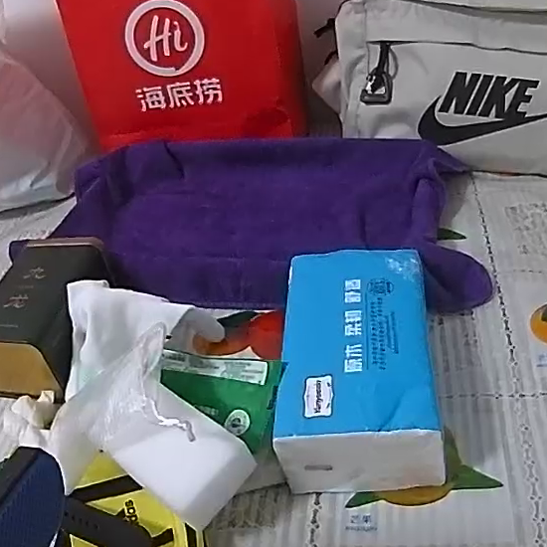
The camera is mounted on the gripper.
**Question:** Swinging the camera left or right: which one points it more at the blue tissue pack?
**Answer:** right

**Question:** Does nudging the green packet at (x=237, y=391) toward the left edge of the picture mean closing in on the blue tissue pack sideways?
**Answer:** no

